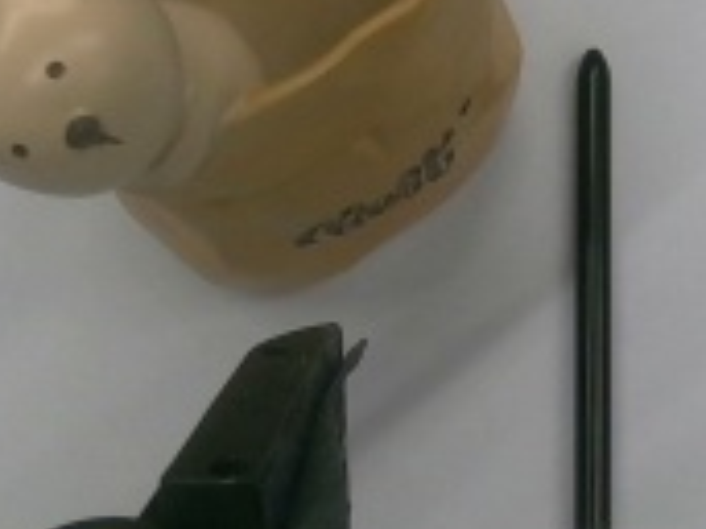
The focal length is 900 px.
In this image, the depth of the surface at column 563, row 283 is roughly 184 mm.
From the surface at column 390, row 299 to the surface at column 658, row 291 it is 56 mm.
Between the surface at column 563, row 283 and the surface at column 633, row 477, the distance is 42 mm.
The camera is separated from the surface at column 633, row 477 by 173 mm.
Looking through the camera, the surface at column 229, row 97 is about 122 mm away.
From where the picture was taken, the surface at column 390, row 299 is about 190 mm away.
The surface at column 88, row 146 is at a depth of 106 mm.
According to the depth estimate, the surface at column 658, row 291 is 179 mm from the camera.
